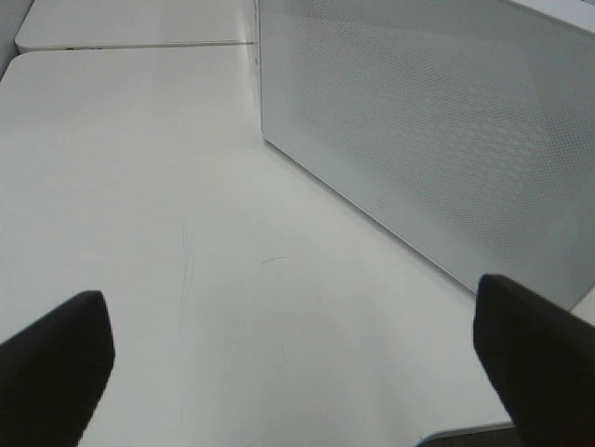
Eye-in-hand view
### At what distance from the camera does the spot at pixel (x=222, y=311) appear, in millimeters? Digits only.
410

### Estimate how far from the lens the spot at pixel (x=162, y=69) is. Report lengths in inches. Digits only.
26.0

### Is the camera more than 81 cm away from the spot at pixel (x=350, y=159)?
Nope

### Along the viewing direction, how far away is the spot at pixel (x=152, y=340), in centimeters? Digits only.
39.1

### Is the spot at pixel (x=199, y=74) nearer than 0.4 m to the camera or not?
Nope

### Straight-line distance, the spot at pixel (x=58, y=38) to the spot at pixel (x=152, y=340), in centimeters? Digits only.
53.8

